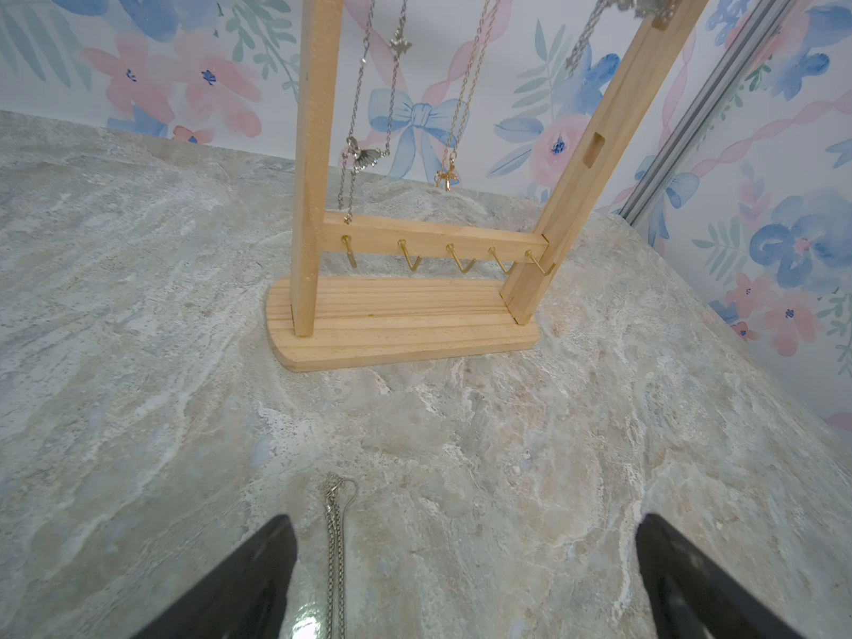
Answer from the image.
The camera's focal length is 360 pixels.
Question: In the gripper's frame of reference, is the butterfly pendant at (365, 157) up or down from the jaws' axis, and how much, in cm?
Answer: The gripper should go 7.5 centimetres up.

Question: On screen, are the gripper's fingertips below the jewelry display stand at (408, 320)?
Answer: Yes.

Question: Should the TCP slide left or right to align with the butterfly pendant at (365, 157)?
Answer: Confirmed: left.

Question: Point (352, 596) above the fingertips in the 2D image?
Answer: No.

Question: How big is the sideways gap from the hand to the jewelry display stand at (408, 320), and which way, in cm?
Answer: Just about 5.4 centimetres to the left.

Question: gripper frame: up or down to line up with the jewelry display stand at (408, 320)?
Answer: The gripper should go down.

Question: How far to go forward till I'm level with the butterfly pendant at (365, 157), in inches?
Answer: 6.6 inches.

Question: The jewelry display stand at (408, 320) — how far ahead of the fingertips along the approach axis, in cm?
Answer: Approximately 22.2 centimetres.

